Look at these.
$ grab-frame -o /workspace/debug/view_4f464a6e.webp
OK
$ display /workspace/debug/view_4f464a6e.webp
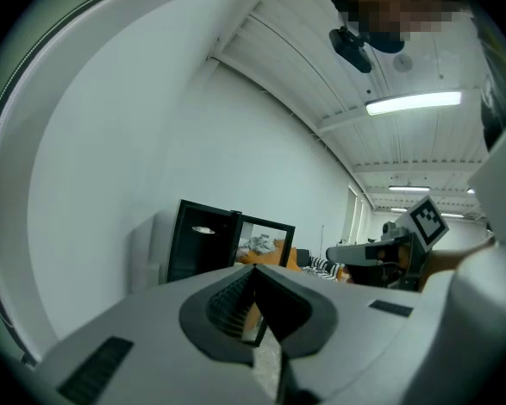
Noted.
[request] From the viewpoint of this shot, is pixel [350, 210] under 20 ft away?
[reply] yep
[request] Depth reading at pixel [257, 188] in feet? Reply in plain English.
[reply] Pixel [257, 188] is at a depth of 5.0 ft.
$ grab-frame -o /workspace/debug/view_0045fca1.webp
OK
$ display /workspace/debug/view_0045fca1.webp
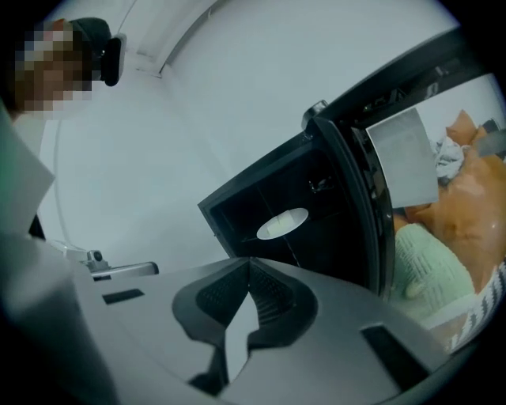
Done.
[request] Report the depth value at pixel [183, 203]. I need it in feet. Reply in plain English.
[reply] Pixel [183, 203] is at a depth of 2.1 ft.
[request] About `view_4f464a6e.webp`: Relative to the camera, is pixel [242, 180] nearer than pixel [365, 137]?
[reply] yep
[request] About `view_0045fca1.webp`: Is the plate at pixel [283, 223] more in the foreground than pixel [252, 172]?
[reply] nope
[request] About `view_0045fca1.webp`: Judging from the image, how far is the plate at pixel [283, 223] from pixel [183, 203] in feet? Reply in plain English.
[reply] Between the plate at pixel [283, 223] and pixel [183, 203], the distance is 1.9 ft.
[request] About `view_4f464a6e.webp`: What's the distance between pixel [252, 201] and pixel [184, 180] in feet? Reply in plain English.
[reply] The real-world distance between pixel [252, 201] and pixel [184, 180] is approximately 2.5 ft.
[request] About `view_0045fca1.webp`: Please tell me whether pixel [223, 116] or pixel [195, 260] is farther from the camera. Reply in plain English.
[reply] Looking at pixel [223, 116] and pixel [195, 260], the one further back is pixel [223, 116].
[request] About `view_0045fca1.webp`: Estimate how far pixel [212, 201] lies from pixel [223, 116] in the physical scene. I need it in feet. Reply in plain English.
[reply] Between pixel [223, 116] and pixel [212, 201], the distance is 2.4 ft.
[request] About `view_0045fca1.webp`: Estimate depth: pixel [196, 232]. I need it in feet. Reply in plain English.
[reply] The depth of pixel [196, 232] is 2.0 ft.
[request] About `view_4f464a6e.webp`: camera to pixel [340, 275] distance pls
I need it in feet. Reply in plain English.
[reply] The picture puts pixel [340, 275] at a depth of 5.4 ft.
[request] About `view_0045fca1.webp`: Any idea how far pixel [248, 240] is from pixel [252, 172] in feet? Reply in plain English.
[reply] The straight-line distance between pixel [248, 240] and pixel [252, 172] is 0.8 ft.
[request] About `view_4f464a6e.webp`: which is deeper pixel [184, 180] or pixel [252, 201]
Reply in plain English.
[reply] Between pixel [184, 180] and pixel [252, 201], the greater distance from the camera belongs to pixel [252, 201].
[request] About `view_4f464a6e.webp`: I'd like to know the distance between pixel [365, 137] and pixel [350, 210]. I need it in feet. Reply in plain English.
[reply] The distance separating pixel [365, 137] and pixel [350, 210] is roughly 7.0 ft.
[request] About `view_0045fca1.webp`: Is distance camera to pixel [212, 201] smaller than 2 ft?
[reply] yep
